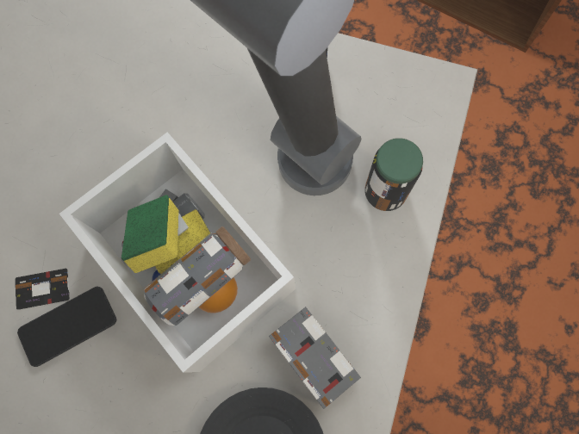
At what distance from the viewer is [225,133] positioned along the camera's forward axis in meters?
0.966

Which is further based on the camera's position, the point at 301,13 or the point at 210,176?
the point at 210,176

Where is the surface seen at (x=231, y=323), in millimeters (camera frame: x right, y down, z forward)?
(-81, 149, 758)

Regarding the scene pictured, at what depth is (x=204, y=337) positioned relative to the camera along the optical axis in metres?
0.869

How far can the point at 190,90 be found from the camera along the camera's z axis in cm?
99.2

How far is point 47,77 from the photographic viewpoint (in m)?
1.008

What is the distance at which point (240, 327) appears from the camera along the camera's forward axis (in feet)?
2.603

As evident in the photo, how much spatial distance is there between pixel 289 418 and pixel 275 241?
0.282m

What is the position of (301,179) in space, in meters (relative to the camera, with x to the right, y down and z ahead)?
(0.021, -0.063, 0.902)

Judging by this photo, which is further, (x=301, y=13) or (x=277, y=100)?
(x=277, y=100)

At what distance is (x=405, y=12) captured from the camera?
185.1 cm

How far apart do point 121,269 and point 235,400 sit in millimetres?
269

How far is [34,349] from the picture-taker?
868 mm

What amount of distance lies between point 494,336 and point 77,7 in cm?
134.9

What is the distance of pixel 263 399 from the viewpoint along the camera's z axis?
2.726 feet

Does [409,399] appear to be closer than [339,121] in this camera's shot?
No

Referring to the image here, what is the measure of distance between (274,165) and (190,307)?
309 mm
